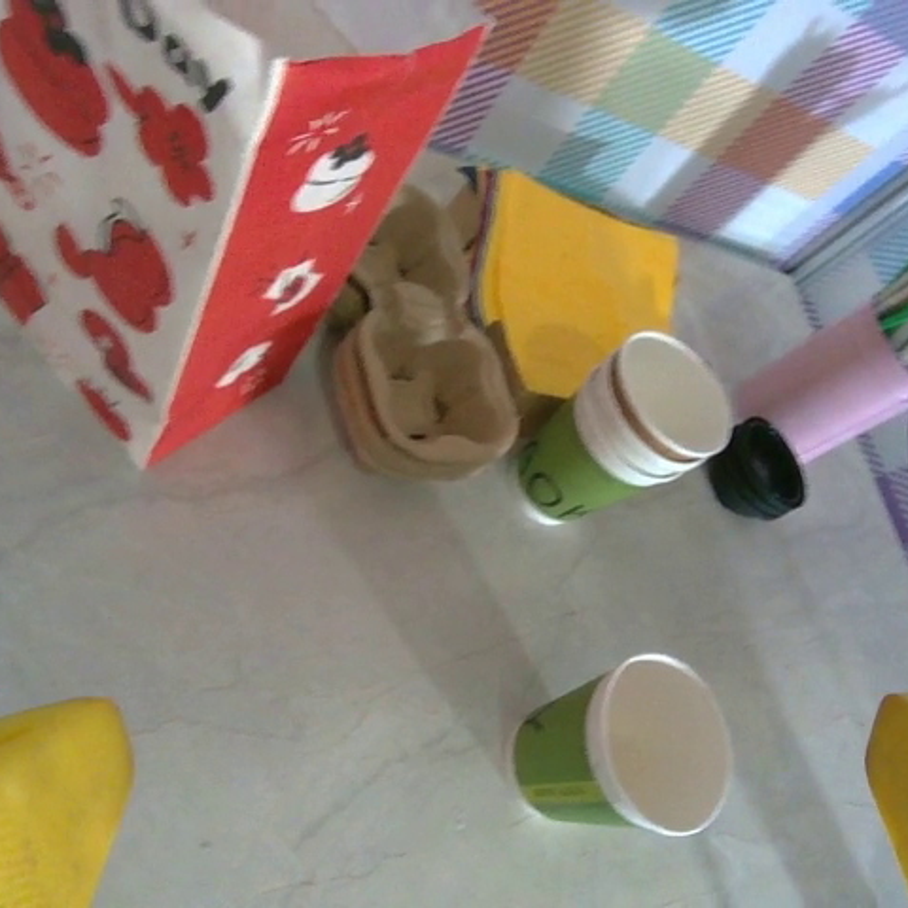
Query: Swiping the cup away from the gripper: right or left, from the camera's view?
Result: right
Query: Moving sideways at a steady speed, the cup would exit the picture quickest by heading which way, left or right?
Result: right
